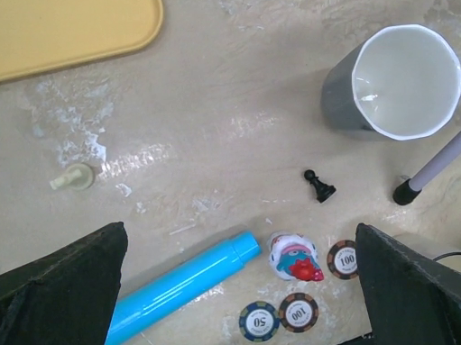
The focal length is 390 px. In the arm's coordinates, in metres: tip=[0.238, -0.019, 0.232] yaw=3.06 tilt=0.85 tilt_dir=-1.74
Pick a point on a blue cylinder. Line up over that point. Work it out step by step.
Blue cylinder: pixel (203, 272)
Going straight down, the gripper lands at: (226, 194)
Offset right in the image: about -0.020 m
Offset up in the image: about -0.067 m
Image right, in the arm's axes = (cos(yaw), sin(yaw)) = (cos(3.06), sin(3.06)) = (-0.997, 0.082)
Image up, in the arm's axes = (-sin(yaw), cos(yaw)) = (-0.082, -0.997)
Move = offset right * image right + offset up * image up = -0.020 * (-0.997, 0.082) + (-0.067) * (-0.082, -0.997) = (0.025, 0.065) m
New position = tip + move = (0.238, -0.019) + (0.025, 0.065) = (0.263, 0.046) m
Length of the move = sqrt(0.025^2 + 0.065^2) = 0.070 m
Lined up before the move (within 0.02 m)? 0.070 >= 0.02, so no
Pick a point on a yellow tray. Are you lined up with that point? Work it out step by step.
Yellow tray: pixel (1, 13)
Going straight down, the gripper lands at: (226, 194)
Offset right in the image: about -0.197 m
Offset up in the image: about 0.159 m
Image right, in the arm's axes = (cos(yaw), sin(yaw)) = (cos(3.06), sin(3.06)) = (-0.997, 0.082)
Image up, in the arm's axes = (-sin(yaw), cos(yaw)) = (-0.082, -0.997)
Move = offset right * image right + offset up * image up = -0.197 * (-0.997, 0.082) + 0.159 * (-0.082, -0.997) = (0.183, -0.175) m
New position = tip + move = (0.238, -0.019) + (0.183, -0.175) = (0.421, -0.194) m
Length of the move = sqrt(0.183^2 + (-0.175)^2) = 0.253 m
Lined up (within 0.02 m)? 0.253 >= 0.02, so no
